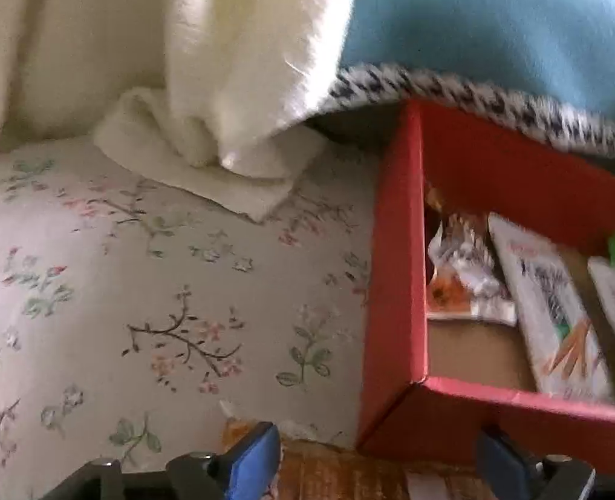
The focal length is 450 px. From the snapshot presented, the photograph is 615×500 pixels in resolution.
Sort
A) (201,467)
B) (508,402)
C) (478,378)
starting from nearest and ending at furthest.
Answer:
(201,467)
(508,402)
(478,378)

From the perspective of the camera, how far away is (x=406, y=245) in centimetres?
16.1

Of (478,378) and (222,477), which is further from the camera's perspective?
(478,378)

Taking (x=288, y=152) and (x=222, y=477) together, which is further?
(x=288, y=152)

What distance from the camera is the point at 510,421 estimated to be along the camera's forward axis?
0.397ft

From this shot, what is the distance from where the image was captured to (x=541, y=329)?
20.8 centimetres

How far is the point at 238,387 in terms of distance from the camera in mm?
165

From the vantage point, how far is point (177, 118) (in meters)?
0.22

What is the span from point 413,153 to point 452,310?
0.07 meters

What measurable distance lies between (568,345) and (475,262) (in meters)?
0.07

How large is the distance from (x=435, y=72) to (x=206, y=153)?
0.13 metres

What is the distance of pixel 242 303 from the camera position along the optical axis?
0.19 meters

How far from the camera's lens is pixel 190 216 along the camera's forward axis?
0.701 ft

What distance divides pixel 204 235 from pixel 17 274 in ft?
0.30

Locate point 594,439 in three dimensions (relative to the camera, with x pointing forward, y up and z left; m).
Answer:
(0.125, -0.064, -0.101)

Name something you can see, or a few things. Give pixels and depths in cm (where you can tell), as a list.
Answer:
- teal blanket (526, 11): 19.2 cm
- white towel (205, 59): 18.0 cm
- white stick-snack pack (556, 307): 22.0 cm
- foil packet (465, 277): 21.5 cm
- red box (399, 295)

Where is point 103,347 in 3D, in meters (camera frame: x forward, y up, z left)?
(0.162, -0.035, 0.081)

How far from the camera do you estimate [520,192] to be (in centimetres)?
26.1
